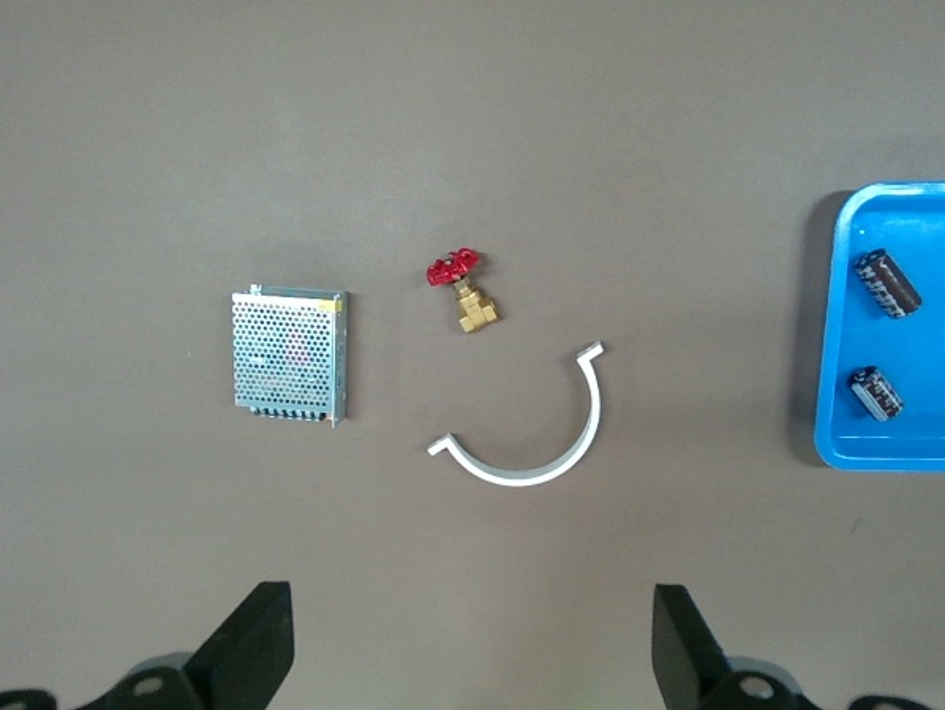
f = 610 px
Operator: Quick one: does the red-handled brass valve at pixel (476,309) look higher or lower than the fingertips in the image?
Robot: Higher.
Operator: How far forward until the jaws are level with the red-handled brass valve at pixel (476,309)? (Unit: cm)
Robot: Approximately 41.9 centimetres.
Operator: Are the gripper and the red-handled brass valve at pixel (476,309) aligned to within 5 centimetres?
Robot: No.
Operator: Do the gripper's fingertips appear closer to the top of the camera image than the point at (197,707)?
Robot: Yes.
